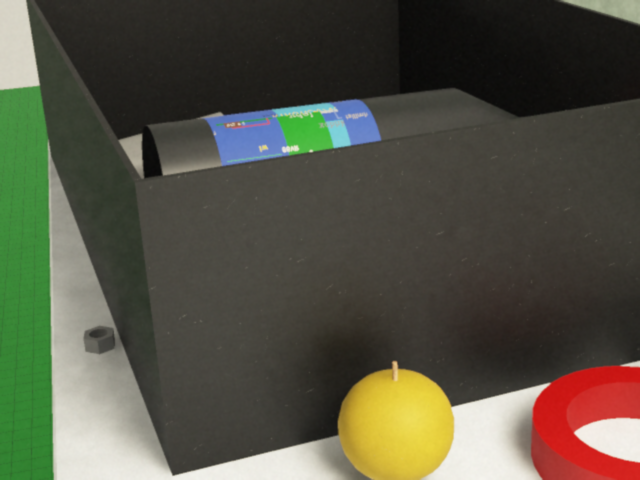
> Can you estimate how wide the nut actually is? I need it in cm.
2.0
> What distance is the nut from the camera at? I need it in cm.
68.9
